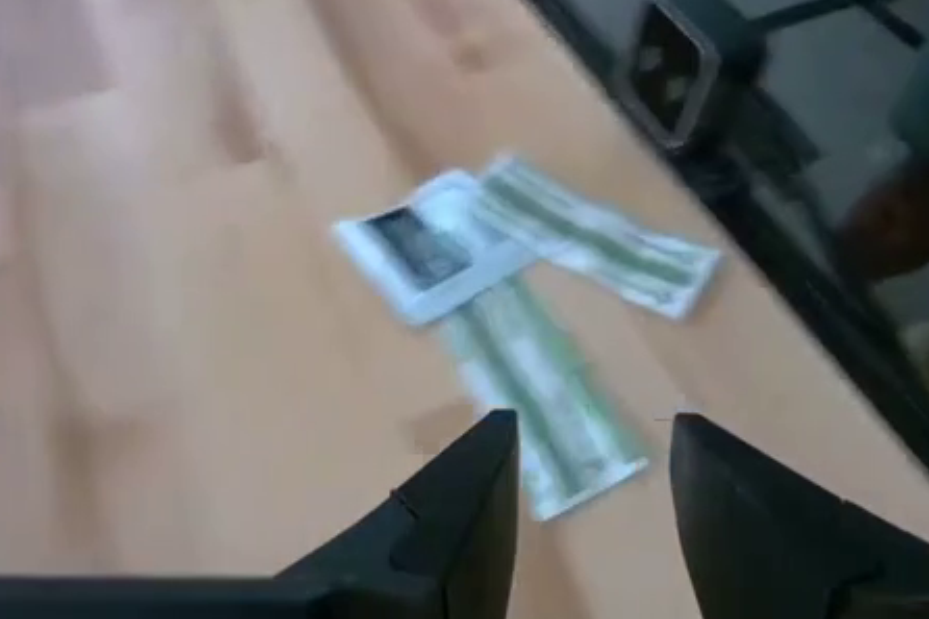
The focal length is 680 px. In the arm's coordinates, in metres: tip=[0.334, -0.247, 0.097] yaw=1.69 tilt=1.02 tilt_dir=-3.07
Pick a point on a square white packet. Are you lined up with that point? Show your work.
Square white packet: pixel (419, 246)
Where the gripper would land if lowered straight down: (561, 609)
Offset right in the image ≈ -0.048 m
Offset up in the image ≈ 0.118 m
Image right, in the arm's axes = (cos(yaw), sin(yaw)) = (cos(1.69), sin(1.69)) = (-0.119, 0.993)
Image up, in the arm's axes = (-sin(yaw), cos(yaw)) = (-0.993, -0.119)
Move = offset right · image right + offset up · image up = -0.048 · (-0.119, 0.993) + 0.118 · (-0.993, -0.119) = (-0.111, -0.062) m
Goal = tip + move = (0.334, -0.247) + (-0.111, -0.062) = (0.223, -0.309) m
Length of the move = √((-0.111)² + (-0.062)²) = 0.127 m
Lined up (within 0.02 m)? 0.127 ≥ 0.02, so no
